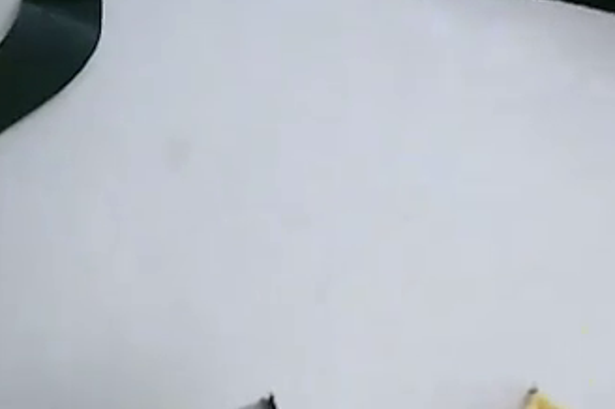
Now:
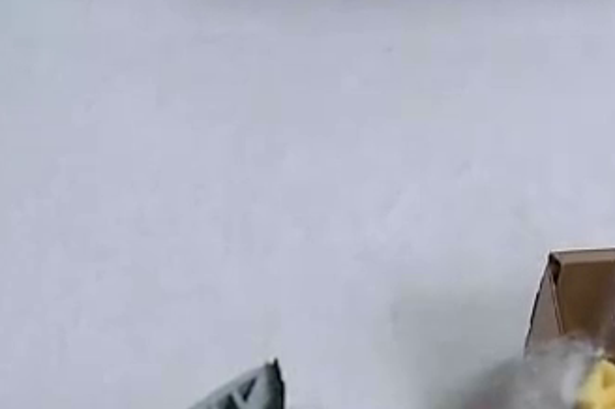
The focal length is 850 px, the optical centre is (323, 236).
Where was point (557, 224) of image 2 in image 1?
out of view
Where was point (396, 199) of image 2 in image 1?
out of view
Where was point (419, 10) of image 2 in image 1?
out of view
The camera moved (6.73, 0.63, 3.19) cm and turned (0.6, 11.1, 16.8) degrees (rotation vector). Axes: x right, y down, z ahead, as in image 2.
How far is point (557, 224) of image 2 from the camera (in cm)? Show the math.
In image 1: out of view, so can't triangulate
Estimated depth ≈ 28.6 cm
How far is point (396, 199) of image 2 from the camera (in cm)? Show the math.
In image 1: out of view, so can't triangulate
Estimated depth ≈ 29.1 cm
